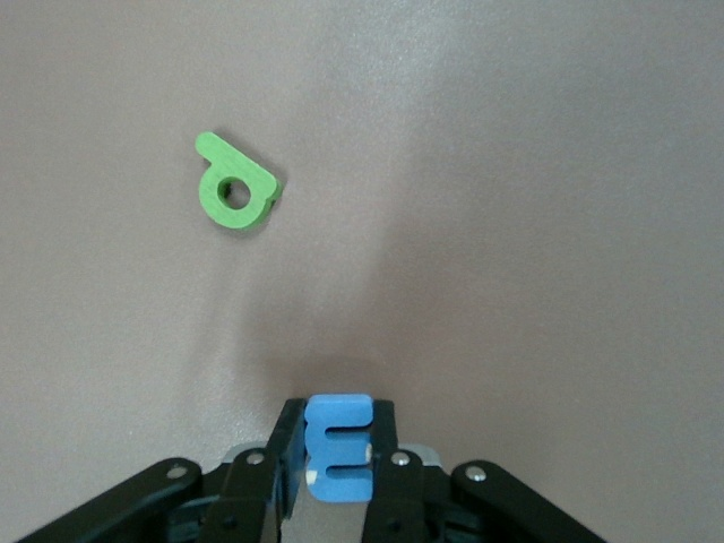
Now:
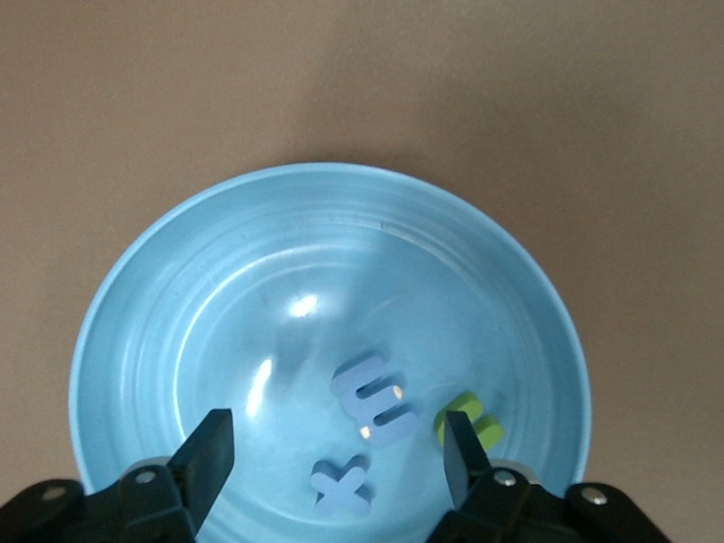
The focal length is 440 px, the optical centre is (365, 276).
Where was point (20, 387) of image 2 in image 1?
out of view
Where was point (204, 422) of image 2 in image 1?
on the gripper
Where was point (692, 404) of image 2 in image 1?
out of view
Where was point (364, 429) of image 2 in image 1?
out of view
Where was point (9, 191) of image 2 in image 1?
out of view
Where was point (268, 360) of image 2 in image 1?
out of view
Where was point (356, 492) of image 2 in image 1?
out of view
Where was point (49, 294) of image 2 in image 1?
out of view
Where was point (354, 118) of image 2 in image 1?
out of view
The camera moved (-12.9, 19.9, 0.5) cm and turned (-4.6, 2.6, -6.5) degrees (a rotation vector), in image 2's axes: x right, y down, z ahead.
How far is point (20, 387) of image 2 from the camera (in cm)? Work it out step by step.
In image 1: out of view, so can't triangulate
Depth ≈ 19.8 cm
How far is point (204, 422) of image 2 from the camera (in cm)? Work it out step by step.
In image 1: it moves with the camera, so can't triangulate
Depth ≈ 14.2 cm
